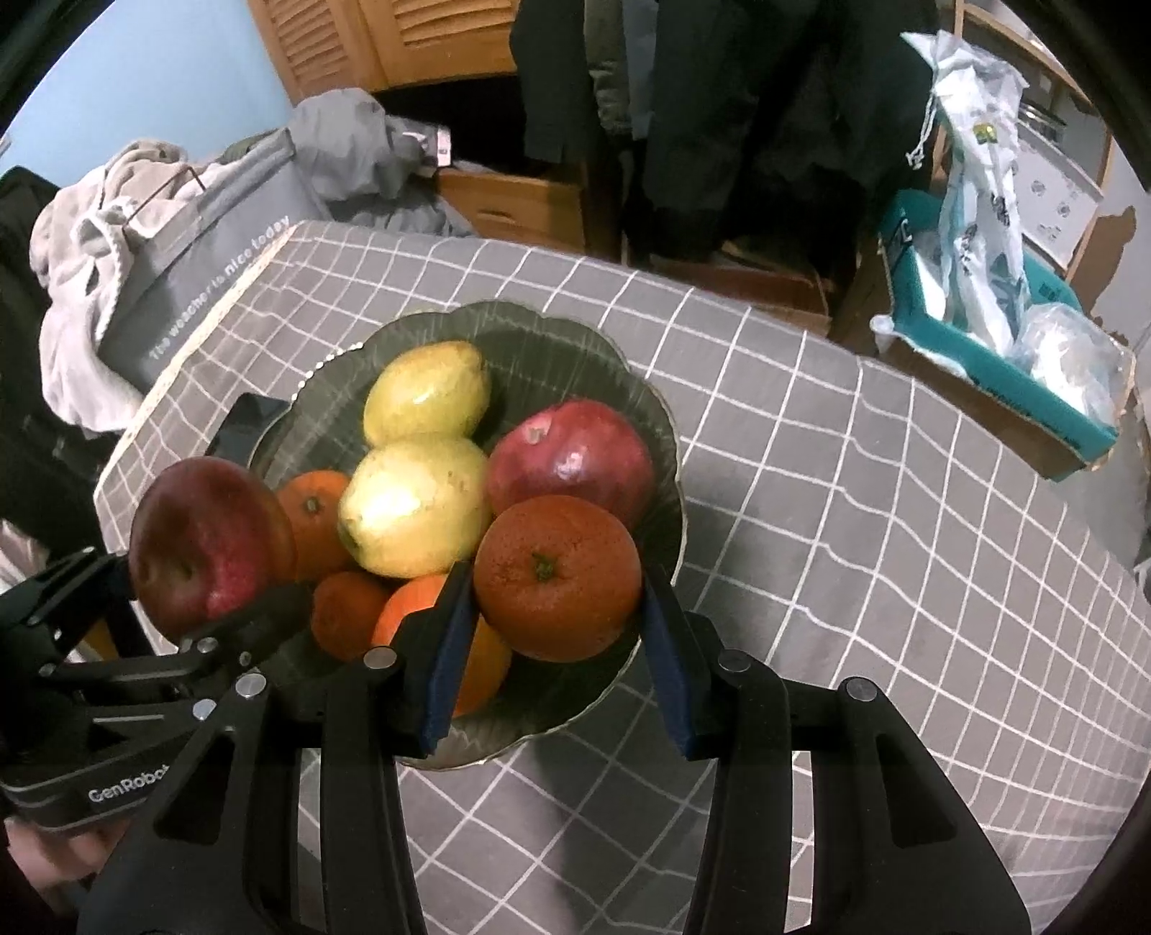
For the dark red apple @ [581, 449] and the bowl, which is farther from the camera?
The bowl.

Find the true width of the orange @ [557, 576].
Approx. 4.0 cm.

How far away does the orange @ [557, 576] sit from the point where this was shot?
Approx. 9.6 cm.

